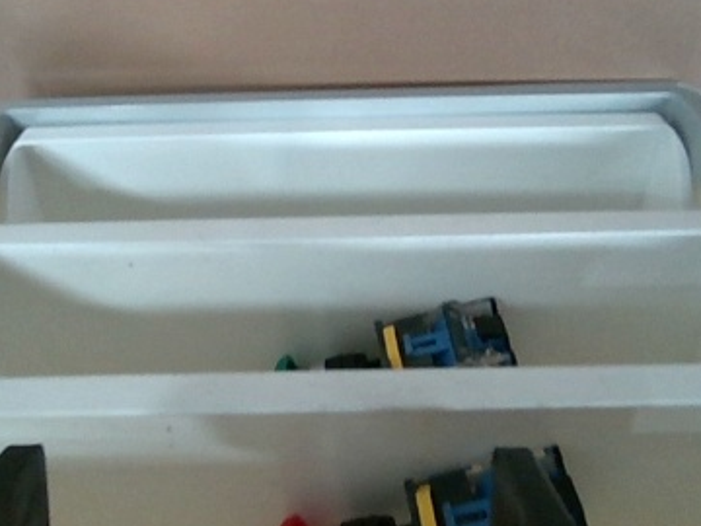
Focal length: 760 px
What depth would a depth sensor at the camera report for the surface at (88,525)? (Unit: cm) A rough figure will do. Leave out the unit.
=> 20
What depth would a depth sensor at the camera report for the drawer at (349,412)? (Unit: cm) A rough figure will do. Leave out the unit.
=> 18
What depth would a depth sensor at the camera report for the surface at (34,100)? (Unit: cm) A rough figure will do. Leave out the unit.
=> 29
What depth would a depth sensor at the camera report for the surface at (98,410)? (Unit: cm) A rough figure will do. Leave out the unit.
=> 18
